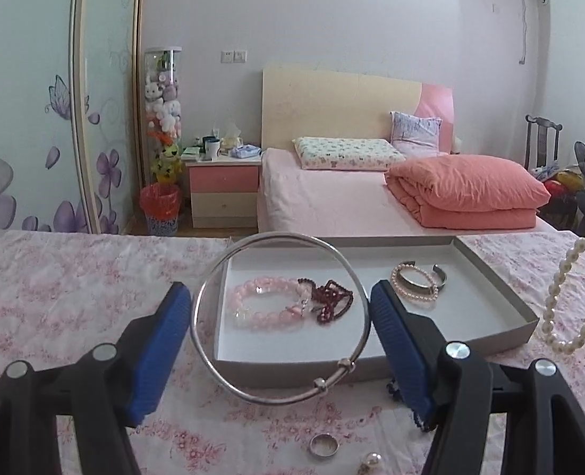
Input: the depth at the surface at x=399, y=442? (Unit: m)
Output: The surface at x=399, y=442 sits about 0.200 metres away.
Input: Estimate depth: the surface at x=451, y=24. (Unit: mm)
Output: Around 1940 millimetres.
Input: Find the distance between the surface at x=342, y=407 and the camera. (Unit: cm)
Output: Close to 23.3 centimetres.
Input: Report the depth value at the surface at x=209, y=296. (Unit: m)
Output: Looks like 0.351 metres.
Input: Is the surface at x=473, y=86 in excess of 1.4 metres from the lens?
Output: Yes
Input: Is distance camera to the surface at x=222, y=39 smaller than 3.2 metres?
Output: Yes
